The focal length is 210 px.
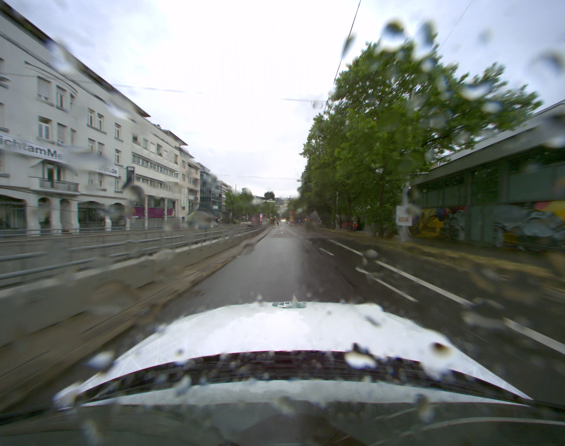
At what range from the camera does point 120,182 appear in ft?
95.8

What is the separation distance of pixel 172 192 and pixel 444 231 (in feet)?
150

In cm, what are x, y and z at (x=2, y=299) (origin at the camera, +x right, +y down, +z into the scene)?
(-321, 87, 239)

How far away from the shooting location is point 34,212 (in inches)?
731

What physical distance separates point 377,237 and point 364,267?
9.81 metres

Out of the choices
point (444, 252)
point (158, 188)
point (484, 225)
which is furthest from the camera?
point (158, 188)

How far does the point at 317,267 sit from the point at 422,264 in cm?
392

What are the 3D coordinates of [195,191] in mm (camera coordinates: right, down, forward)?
(-24721, -8197, 57280)

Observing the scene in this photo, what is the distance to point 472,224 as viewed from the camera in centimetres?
1464

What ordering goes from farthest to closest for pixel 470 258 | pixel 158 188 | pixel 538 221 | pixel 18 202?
pixel 158 188 > pixel 18 202 > pixel 538 221 > pixel 470 258

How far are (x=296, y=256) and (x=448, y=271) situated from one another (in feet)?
17.7

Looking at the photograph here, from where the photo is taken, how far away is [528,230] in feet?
33.9

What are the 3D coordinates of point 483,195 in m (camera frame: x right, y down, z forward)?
(13.73, -1.79, 14.71)

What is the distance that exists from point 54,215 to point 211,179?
53.1 meters

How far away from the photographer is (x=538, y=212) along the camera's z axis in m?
9.94

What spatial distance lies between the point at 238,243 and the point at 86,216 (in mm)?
21920

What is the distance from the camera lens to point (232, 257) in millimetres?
9054

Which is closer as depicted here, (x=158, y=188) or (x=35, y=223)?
(x=35, y=223)

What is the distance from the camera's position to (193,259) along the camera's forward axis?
7231mm

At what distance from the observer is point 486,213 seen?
13472 mm

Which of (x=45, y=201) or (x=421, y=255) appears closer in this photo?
(x=421, y=255)

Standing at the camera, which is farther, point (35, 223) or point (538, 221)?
point (35, 223)

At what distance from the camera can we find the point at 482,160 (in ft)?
43.3
